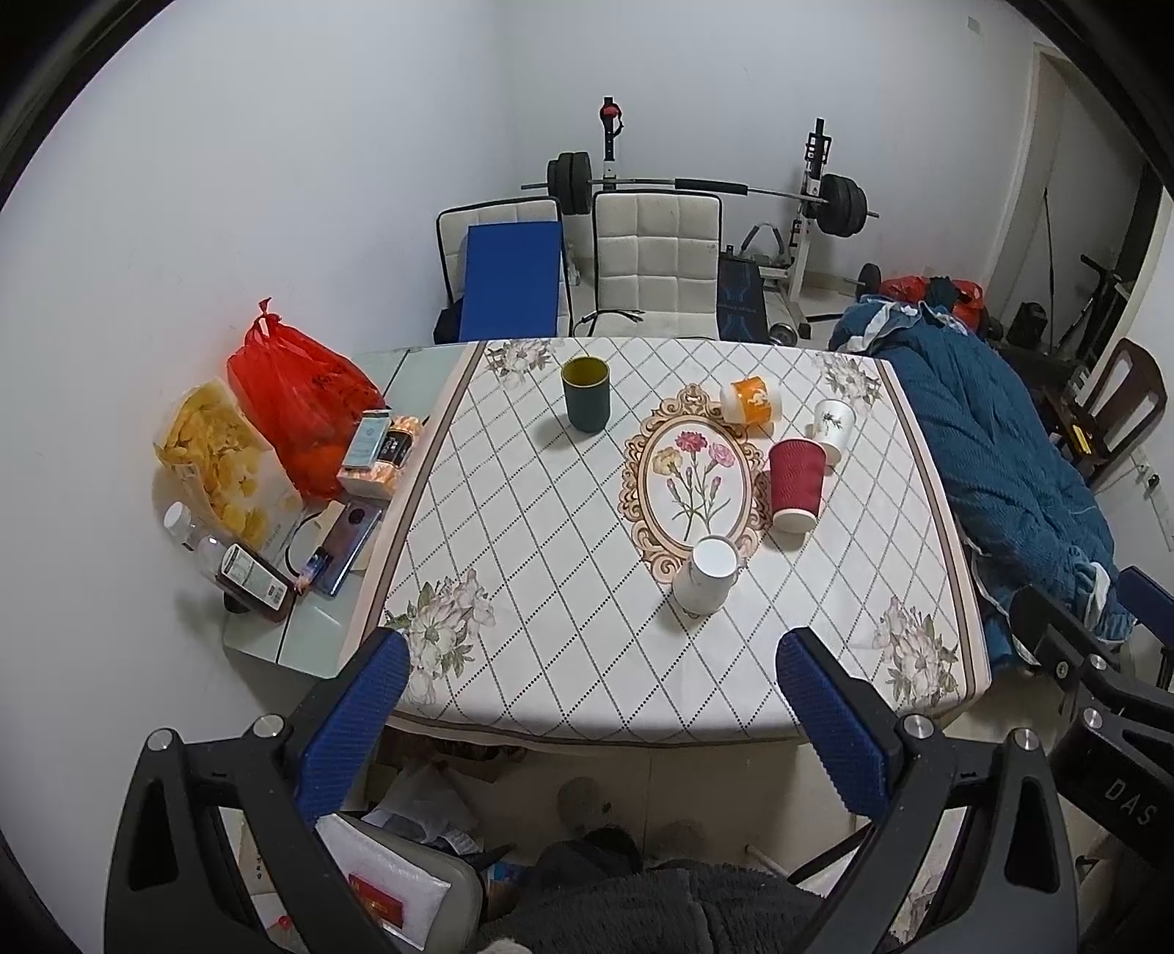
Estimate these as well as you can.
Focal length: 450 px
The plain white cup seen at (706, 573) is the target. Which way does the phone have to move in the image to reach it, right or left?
right
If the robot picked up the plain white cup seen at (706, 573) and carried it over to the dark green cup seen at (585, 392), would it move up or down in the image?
up
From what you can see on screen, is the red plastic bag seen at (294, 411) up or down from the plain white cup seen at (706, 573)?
up
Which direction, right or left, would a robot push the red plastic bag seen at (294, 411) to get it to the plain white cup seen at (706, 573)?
right
